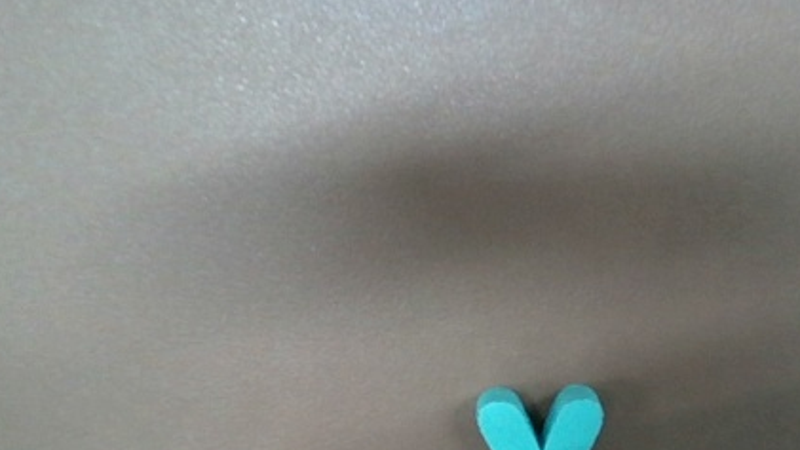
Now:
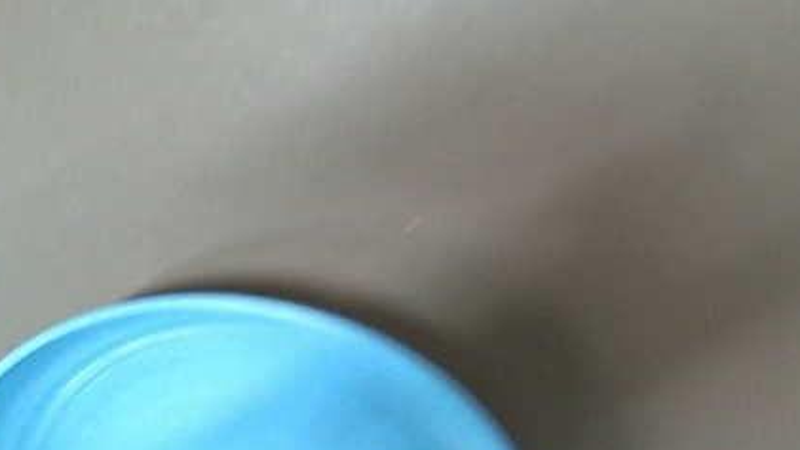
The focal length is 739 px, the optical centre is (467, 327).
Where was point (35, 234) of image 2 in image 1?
out of view
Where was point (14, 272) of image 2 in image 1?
out of view
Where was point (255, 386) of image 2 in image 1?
out of view
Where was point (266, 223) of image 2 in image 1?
out of view
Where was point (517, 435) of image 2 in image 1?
out of view
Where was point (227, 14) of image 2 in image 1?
out of view
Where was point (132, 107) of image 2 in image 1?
out of view
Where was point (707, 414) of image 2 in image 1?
out of view
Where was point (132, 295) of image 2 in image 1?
out of view
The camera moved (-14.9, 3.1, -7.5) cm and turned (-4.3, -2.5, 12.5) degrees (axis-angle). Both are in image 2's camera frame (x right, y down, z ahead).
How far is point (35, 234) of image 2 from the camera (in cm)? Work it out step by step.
In image 1: out of view, so can't triangulate
Estimated depth ≈ 22.2 cm
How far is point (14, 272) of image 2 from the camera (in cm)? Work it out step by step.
In image 1: out of view, so can't triangulate
Estimated depth ≈ 22.6 cm
